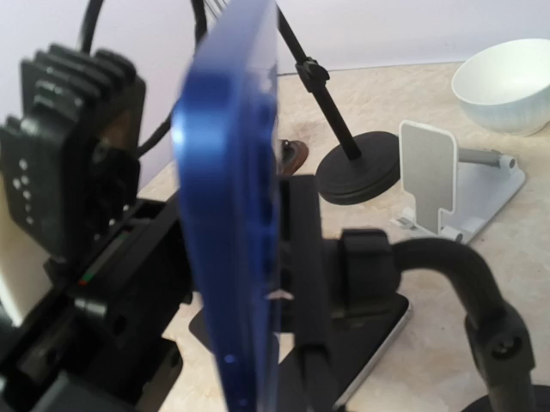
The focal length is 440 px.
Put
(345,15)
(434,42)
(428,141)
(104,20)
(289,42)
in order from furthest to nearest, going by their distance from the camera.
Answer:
(104,20)
(345,15)
(434,42)
(289,42)
(428,141)

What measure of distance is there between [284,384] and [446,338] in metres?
0.131

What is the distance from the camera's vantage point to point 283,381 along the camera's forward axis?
1.109 ft

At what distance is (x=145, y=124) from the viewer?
88.0 cm

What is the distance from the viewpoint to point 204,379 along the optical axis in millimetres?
393

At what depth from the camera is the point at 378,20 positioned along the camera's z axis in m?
0.653

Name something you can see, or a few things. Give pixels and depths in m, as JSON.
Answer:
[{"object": "small white stand", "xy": [438, 193], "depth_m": 0.337}]

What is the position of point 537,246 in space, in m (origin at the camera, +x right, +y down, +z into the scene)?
(0.207, 0.031, 0.308)

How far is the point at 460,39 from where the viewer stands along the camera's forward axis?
573 millimetres

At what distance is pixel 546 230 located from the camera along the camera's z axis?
31.4 centimetres

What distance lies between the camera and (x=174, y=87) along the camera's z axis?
89.9cm

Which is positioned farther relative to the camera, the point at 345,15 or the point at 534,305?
the point at 345,15

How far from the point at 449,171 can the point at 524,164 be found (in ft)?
0.388

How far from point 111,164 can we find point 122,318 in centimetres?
5.6

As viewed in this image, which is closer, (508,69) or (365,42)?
(508,69)

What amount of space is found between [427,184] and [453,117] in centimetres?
18.5

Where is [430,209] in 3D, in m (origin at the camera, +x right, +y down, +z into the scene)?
(0.133, 0.003, 0.353)

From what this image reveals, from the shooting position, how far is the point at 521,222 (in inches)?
13.08
